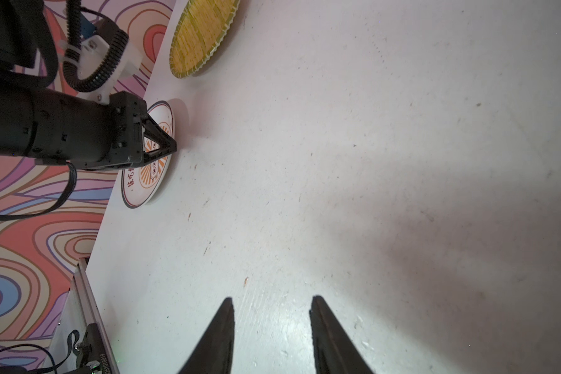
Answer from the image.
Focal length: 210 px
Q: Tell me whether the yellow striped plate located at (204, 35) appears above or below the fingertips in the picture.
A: above
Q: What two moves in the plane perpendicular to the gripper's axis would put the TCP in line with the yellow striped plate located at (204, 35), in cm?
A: left 11.5 cm; up 14.2 cm
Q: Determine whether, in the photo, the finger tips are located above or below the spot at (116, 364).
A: above
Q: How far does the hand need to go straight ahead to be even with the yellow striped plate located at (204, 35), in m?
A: 0.346 m
